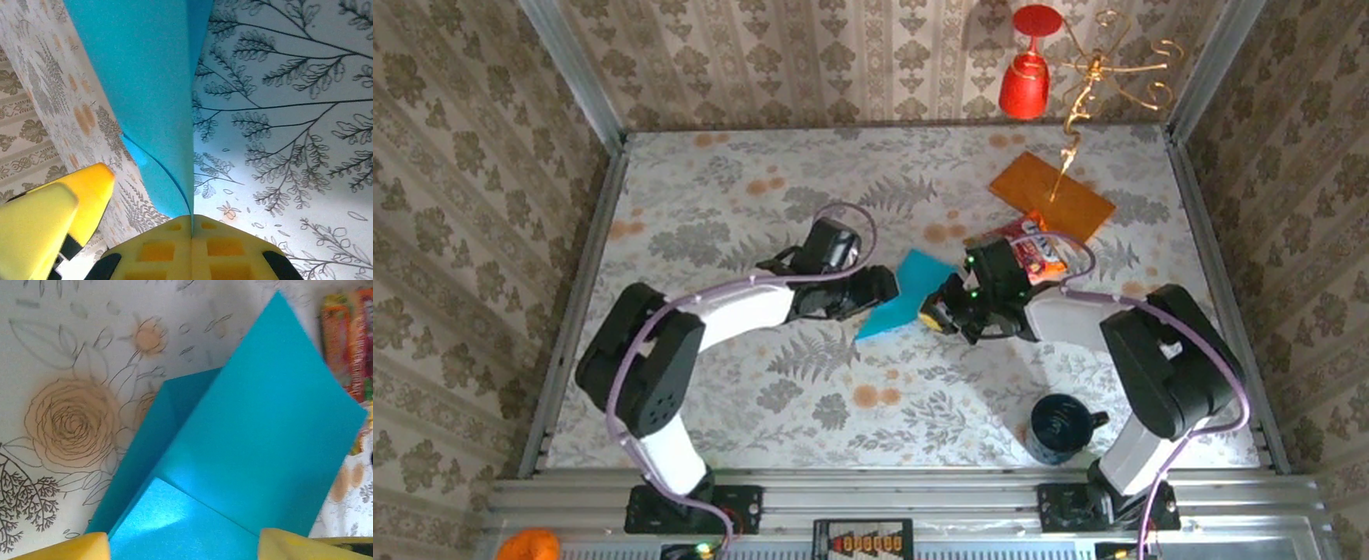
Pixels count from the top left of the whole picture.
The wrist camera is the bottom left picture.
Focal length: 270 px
the sheet seen at <252, 439> offset from fingertips: Right 3.4 cm, up 1.7 cm, forward 5.0 cm
